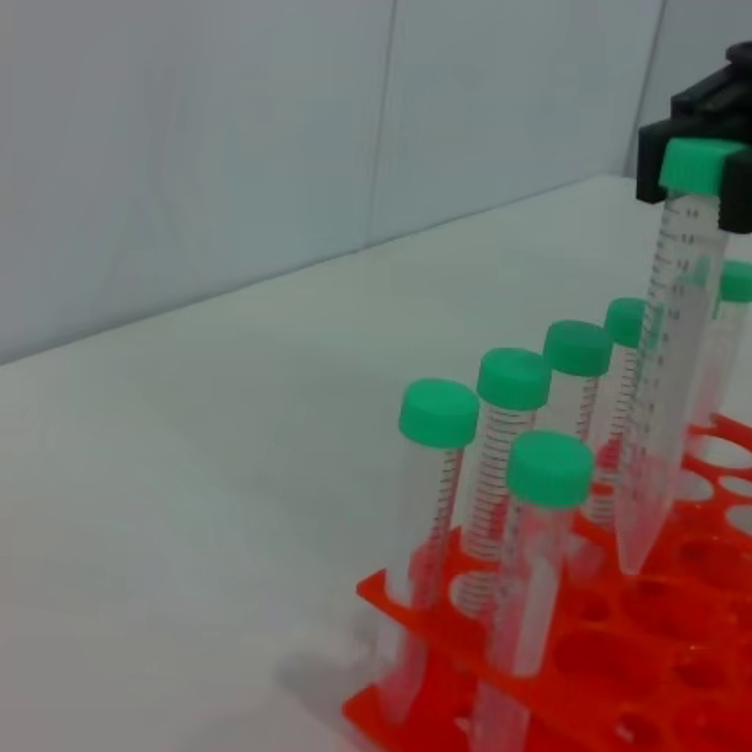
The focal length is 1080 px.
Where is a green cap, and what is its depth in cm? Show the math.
Position in the image: (552, 463)
Edges: (509, 462), (591, 476)
Size in pixels = sqrt((591 - 509)^2 + (476 - 462)^2) = 83 px
Physical size: about 2.0 cm
Distance = focal length * physical size / size in pixels = 1080 * 2.0 / 83 = 26.0 cm
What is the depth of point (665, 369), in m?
0.310
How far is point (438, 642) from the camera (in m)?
0.295
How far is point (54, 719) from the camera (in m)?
0.327
